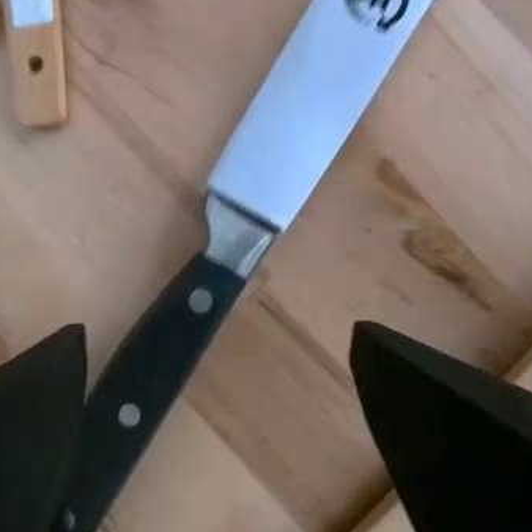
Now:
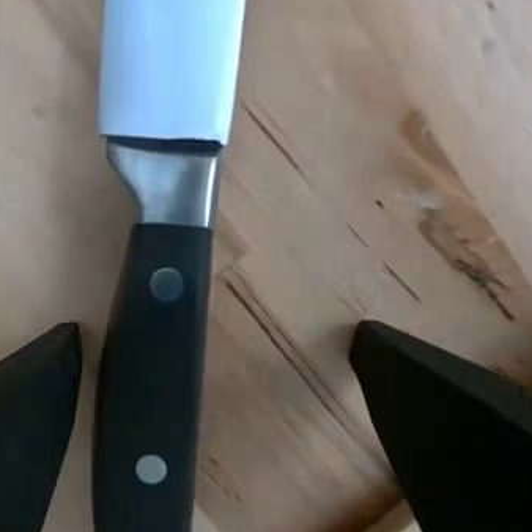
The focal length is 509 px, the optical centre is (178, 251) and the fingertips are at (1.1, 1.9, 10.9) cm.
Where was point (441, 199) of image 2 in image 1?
[416, 222]
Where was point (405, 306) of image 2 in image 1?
[397, 304]
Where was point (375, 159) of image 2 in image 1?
[360, 198]
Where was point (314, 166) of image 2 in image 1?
[316, 208]
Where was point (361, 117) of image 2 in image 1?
[345, 168]
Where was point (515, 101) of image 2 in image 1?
[462, 143]
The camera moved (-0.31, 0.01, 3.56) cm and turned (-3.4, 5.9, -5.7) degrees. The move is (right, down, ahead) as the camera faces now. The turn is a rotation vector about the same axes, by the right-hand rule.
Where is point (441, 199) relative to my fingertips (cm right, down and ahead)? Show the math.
Same point in image 1: (416, 222)
Lens distortion: small
With the camera's turn undone = (416, 222) rotated by (3.4, -5.9, 5.7) degrees = (359, 214)
Shift in x = 359 - 441 = -82 px
Pixels from centre = 359 - 178 = 181 px
Depth = (focal length · move right - pixels from centre · move ahead) / shift = (509 · (-0.31) - 181 · 3.56) / (-82) = (-157.79 - 644.36) / (-82) = -802.15 / (-82) = 9.8 cm
Right of the camera = (x - centre x) · depth / focal length = (441 - 178) · 9.8 / 509 = 5.1 cm
Down from the camera = (y - centre y) · depth / focal length = (199 - 251) · 9.8 / 509 = -1.0 cm
From the fingertips = (right, down, depth) - fingertips = (5.1, -1.0, 9.8) - (1.1, 1.9, 10.9) = (4.0, -2.9, -1.1) cm
Between the fingers? no
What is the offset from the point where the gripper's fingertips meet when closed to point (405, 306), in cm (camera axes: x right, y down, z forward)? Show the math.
Same point in image 1: (397, 304)
Lens distortion: small
With the camera's turn undone = (397, 304) rotated by (3.4, -5.9, 5.7) degrees = (332, 290)
Shift in x = 332 - 405 = -73 px
Pixels from centre = 332 - 178 = 154 px
Depth = (focal length · move right - pixels from centre · move ahead) / shift = (509 · (-0.31) - 154 · 3.56) / (-73) = (-157.79 - 548.24) / (-73) = -706.03 / (-73) = 9.7 cm
Right of the camera = (x - centre x) · depth / focal length = (405 - 178) · 9.7 / 509 = 4.3 cm
Down from the camera = (y - centre y) · depth / focal length = (306 - 251) · 9.7 / 509 = 1.0 cm
From the fingertips = (right, down, depth) - fingertips = (4.3, 1.0, 9.7) - (1.1, 1.9, 10.9) = (3.2, -0.9, -1.2) cm
Between the fingers? maybe
